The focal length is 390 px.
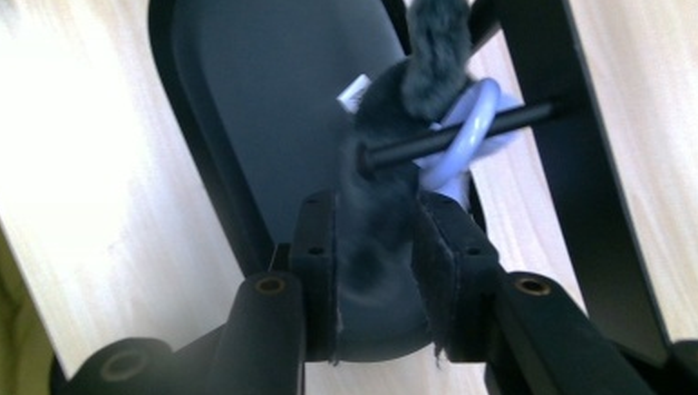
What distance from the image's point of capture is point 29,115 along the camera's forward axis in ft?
0.87

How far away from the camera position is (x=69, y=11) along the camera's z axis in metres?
0.26

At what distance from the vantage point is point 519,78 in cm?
7.7

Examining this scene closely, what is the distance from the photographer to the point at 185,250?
27.4 centimetres

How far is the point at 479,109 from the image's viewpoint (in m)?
0.07

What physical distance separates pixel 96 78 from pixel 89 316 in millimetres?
169

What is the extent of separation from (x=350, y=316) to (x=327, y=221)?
20.1 centimetres

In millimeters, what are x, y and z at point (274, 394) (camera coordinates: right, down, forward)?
(-9, 25, 49)

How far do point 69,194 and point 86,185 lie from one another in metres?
0.01

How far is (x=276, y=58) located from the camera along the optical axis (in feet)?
0.85

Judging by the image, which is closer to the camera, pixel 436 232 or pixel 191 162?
pixel 436 232

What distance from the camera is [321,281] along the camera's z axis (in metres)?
0.07

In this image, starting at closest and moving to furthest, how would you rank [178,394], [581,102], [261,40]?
[178,394], [581,102], [261,40]

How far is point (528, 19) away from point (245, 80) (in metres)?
0.21

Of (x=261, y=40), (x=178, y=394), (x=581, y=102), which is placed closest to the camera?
(x=178, y=394)

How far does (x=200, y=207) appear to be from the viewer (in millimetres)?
271

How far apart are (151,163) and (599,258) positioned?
0.883 ft

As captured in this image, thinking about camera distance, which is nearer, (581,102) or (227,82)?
(581,102)

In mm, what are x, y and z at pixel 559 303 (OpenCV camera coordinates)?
(34, 17, 64)

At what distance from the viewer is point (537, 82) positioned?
84 mm

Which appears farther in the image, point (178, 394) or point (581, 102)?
point (581, 102)

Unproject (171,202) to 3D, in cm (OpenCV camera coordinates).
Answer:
(-12.4, 0.3, 27.1)

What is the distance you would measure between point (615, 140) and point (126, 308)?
1.181 feet
